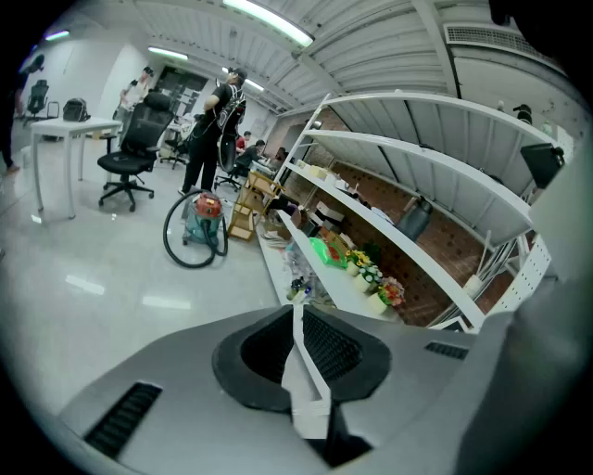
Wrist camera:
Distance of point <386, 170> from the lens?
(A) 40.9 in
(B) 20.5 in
A
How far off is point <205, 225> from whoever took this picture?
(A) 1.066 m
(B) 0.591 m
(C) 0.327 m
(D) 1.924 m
A
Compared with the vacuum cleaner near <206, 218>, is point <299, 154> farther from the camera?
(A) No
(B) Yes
B
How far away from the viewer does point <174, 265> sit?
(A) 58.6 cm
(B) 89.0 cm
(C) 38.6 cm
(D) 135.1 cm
B
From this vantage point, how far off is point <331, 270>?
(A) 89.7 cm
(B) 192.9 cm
A
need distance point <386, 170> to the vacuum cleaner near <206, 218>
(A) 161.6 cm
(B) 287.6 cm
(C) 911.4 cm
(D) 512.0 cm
A
